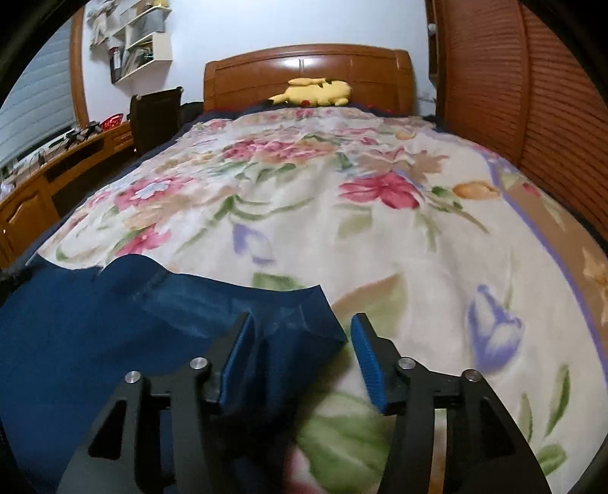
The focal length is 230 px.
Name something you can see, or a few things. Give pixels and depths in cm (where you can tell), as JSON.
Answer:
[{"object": "blanket", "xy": [342, 235], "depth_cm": 28.4}, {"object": "garment", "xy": [76, 334]}, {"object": "headboard", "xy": [307, 72], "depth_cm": 112.1}]

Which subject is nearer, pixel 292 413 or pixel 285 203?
pixel 292 413

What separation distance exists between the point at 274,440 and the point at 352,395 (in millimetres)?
57

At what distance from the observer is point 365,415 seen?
11.9cm

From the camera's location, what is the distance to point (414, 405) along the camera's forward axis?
0.055m

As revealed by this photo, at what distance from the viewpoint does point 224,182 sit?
45.5 cm

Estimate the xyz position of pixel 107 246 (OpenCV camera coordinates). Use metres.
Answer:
(-0.349, -0.025, 0.319)

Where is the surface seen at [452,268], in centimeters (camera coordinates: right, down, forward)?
(17.0, 1.0, 22.7)

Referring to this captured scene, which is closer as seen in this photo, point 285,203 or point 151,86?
point 285,203

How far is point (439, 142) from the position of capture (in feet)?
1.733

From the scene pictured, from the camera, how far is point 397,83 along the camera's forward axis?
3.517 feet

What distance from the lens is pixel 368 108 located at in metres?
1.073

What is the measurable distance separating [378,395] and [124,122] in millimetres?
1840

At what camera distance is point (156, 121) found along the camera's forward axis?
923 millimetres

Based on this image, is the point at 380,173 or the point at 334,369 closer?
the point at 334,369

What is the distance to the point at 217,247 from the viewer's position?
28.8 cm

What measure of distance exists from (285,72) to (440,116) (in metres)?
0.960

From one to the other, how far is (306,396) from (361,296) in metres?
0.108
